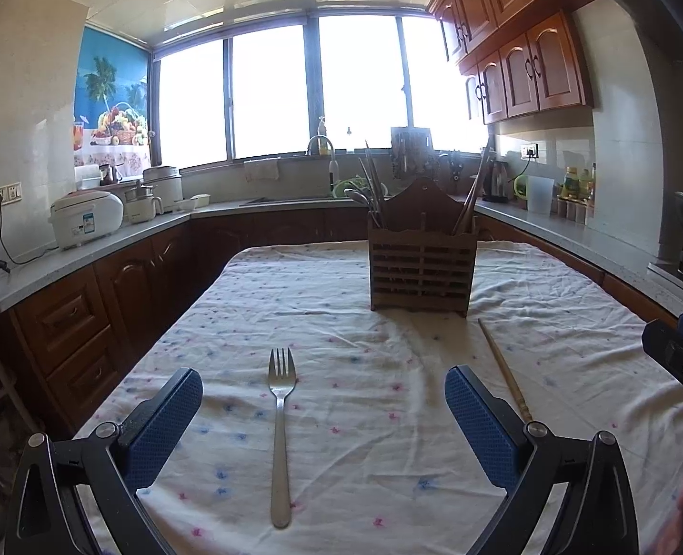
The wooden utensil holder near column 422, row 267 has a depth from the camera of 38.3 cm.
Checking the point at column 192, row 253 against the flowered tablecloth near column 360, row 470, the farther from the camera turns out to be the point at column 192, row 253.
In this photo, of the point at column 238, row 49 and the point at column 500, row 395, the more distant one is the point at column 238, row 49.
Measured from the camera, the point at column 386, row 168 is 176.4 cm away.
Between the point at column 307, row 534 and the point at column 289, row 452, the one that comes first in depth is the point at column 307, row 534.
